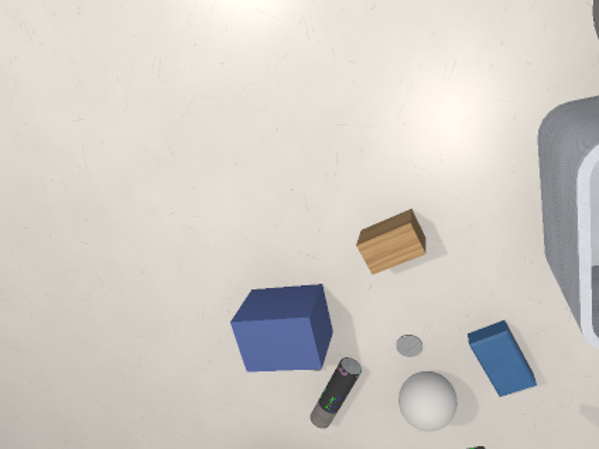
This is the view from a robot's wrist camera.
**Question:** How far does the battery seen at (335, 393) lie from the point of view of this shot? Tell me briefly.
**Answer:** Roughly 35.2 centimetres.

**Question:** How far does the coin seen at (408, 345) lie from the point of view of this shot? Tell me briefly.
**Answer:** Roughly 33.8 centimetres.

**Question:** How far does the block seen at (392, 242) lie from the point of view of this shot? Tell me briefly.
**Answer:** Roughly 28.6 centimetres.

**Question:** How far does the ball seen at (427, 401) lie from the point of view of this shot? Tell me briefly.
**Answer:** Roughly 31.0 centimetres.

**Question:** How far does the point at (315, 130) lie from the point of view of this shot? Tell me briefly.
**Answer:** Roughly 29.7 centimetres.

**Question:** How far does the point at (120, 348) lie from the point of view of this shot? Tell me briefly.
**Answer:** Roughly 41.0 centimetres.

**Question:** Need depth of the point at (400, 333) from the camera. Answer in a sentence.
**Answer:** The camera is 33.8 centimetres from the point at (400, 333).

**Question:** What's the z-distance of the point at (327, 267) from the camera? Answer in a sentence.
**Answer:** It's 33.2 centimetres away.

